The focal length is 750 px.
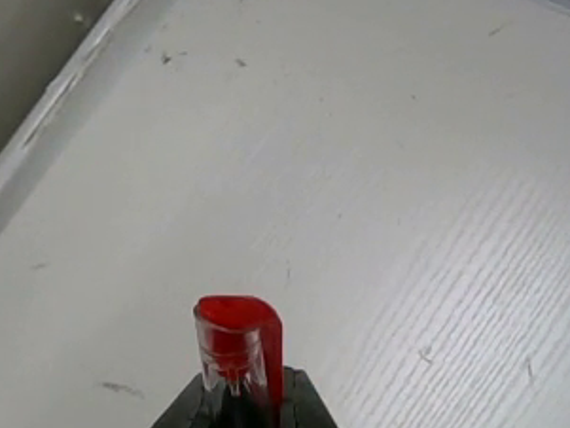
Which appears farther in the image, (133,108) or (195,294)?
(133,108)

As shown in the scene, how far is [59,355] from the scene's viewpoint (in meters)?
0.370

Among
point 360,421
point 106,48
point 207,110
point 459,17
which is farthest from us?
point 106,48

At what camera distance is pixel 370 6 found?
38.3 centimetres

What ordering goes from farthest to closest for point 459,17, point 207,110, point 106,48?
point 106,48 > point 207,110 > point 459,17

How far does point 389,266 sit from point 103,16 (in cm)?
24.3

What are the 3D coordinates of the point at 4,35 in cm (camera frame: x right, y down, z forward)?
(-16.2, -10.2, 44.1)

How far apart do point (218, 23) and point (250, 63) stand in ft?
0.111

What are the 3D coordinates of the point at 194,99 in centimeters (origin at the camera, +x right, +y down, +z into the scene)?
(-4.8, -5.9, 40.0)

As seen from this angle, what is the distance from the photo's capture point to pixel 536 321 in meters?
0.300

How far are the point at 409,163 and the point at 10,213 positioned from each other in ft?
0.730

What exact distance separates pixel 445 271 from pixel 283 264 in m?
0.075

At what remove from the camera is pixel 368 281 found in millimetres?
330

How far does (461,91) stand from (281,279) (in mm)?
119

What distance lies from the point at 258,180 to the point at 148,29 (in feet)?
0.412

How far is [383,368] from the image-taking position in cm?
31.4

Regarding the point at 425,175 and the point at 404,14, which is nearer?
the point at 425,175

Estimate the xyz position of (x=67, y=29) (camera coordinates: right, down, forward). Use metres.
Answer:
(-0.134, -0.113, 0.474)

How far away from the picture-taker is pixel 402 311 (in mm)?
320

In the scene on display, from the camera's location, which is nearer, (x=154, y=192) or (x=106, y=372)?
(x=106, y=372)

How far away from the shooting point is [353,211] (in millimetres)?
345

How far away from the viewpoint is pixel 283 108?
0.378 meters

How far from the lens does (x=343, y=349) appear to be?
0.322 metres
